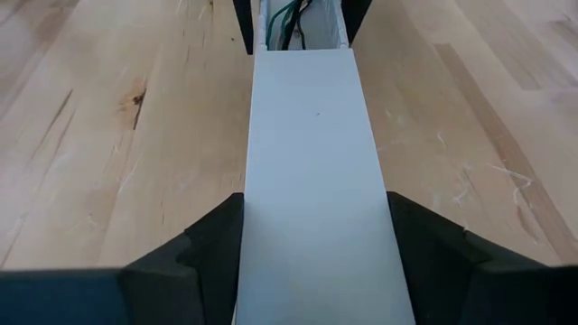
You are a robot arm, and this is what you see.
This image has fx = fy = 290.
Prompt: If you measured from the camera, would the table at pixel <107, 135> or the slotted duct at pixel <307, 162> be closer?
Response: The slotted duct

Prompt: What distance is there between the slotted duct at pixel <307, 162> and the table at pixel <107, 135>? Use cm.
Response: 14.1cm

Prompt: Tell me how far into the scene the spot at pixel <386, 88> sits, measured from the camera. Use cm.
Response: 20.4cm

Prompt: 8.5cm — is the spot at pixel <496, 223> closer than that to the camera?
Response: Nope

